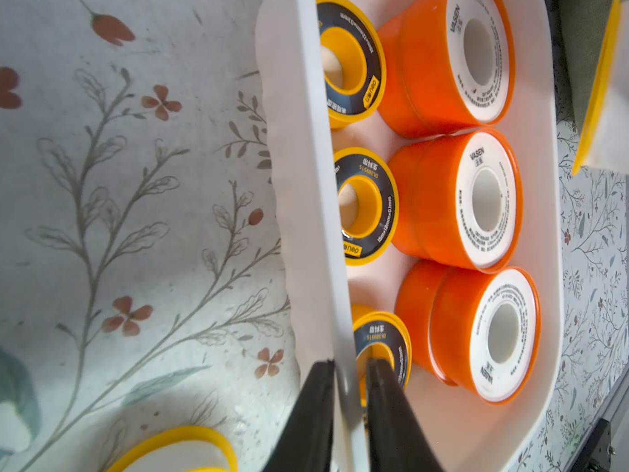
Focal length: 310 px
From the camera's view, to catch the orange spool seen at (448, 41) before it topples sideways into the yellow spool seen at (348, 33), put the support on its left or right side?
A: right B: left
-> B: left
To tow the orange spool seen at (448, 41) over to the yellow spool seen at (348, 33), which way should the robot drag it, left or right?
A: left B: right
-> A: left
